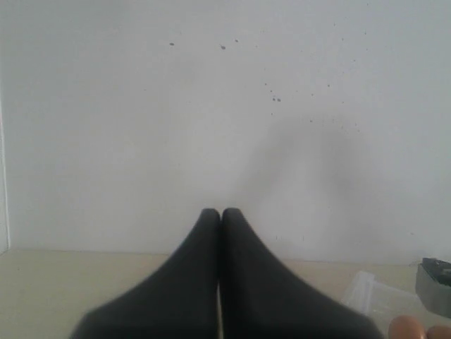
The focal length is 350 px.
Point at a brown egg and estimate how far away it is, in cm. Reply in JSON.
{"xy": [404, 326], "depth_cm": 43.5}
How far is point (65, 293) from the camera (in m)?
0.554
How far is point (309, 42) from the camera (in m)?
0.627
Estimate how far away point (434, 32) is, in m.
0.624
